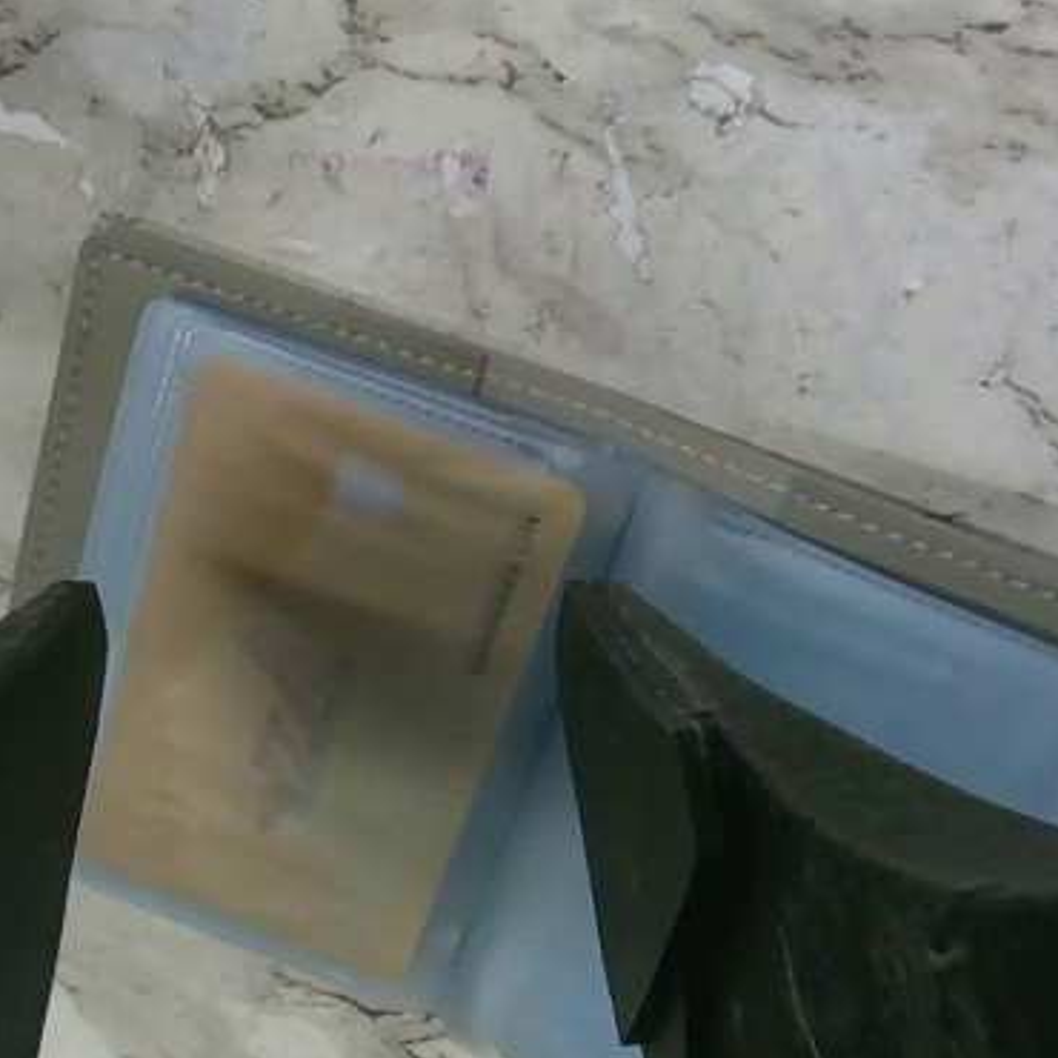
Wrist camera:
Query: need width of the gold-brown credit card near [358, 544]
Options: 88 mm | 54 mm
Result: 54 mm
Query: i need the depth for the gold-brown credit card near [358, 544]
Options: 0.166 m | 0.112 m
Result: 0.166 m
